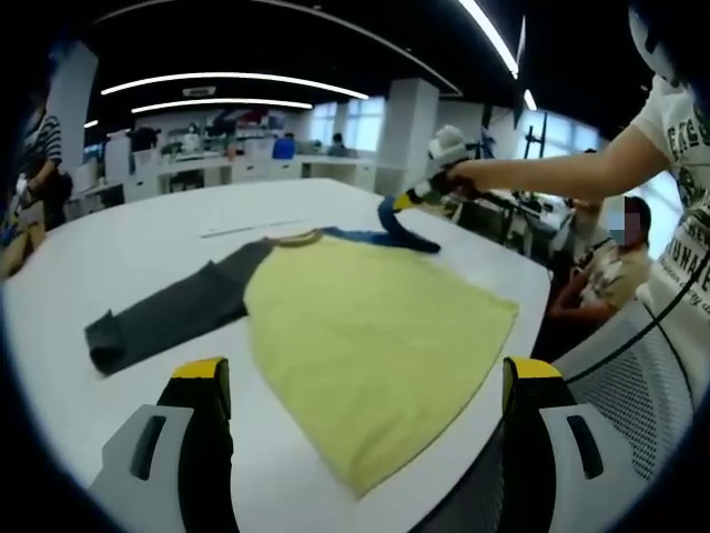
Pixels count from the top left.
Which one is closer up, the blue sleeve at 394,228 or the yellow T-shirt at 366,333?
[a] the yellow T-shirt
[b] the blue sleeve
a
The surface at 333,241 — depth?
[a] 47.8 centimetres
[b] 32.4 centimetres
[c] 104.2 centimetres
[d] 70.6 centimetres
a
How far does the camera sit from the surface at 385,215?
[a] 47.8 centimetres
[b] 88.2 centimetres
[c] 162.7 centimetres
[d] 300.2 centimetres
a
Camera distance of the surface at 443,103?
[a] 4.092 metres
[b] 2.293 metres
a
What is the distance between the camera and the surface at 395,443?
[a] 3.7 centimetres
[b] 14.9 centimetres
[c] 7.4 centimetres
b
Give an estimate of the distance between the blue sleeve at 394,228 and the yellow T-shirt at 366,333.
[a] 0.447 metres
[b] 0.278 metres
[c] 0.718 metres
b
